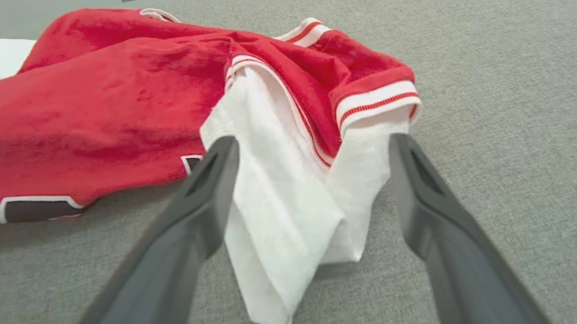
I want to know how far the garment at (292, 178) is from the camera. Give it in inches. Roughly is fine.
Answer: Roughly 6 in from the viewpoint.
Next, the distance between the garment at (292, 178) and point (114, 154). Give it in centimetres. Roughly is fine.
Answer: It's about 10 cm.
